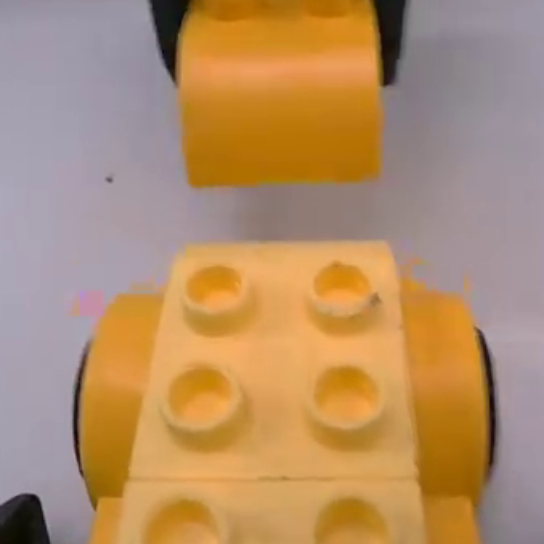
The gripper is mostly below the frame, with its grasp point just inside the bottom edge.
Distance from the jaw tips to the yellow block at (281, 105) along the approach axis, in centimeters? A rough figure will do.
To be level with the yellow block at (281, 105), the gripper must still advance 3 cm.

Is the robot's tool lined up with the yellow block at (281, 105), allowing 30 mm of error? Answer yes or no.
No

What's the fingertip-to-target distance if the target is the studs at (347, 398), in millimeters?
The studs at (347, 398) is located 30 mm from the end effector's fingertips.

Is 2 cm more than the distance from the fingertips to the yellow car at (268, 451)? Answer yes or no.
No

